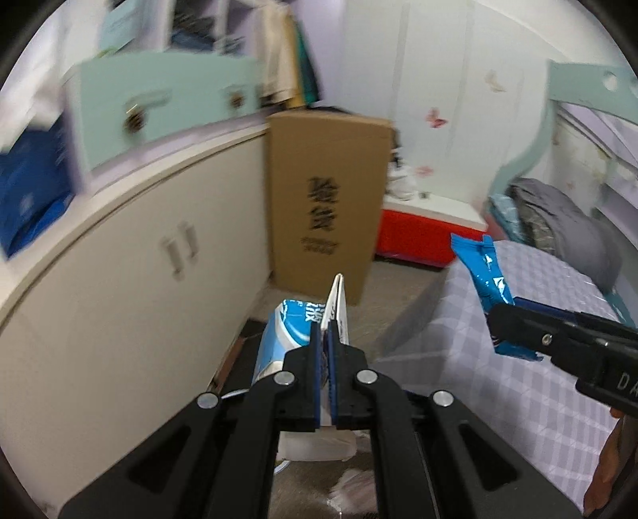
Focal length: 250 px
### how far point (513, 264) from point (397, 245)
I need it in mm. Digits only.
1029

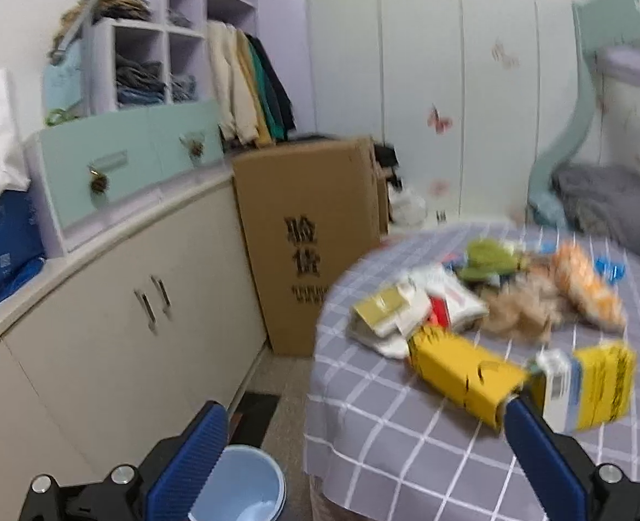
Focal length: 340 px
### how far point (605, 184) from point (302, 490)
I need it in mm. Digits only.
1694

